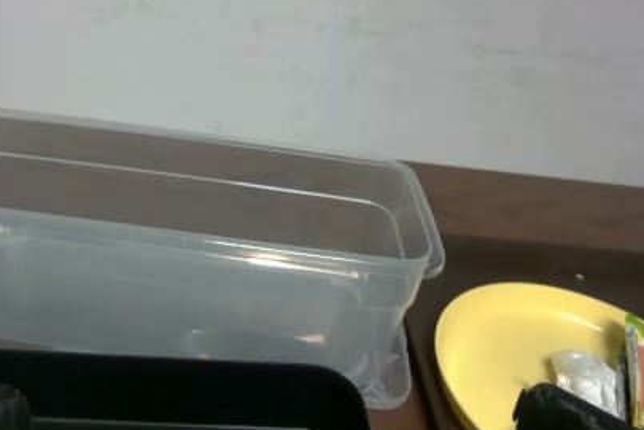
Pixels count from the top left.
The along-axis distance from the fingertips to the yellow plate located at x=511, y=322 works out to 0.23 m.
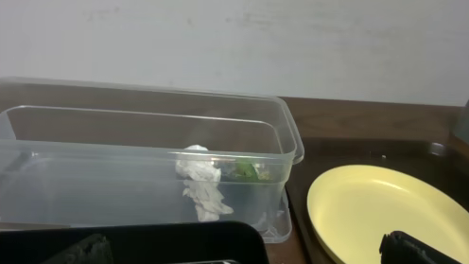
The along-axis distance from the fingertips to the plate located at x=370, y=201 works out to 0.23 m.
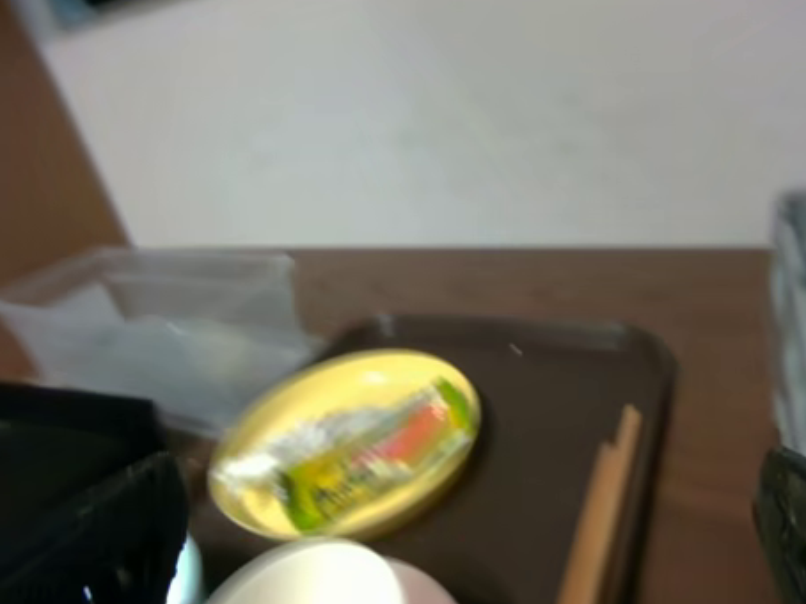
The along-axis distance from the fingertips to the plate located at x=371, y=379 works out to 0.32 m.
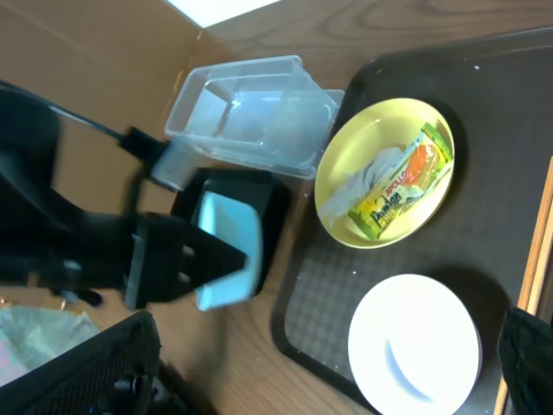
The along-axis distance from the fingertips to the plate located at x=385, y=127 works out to 0.38 m.
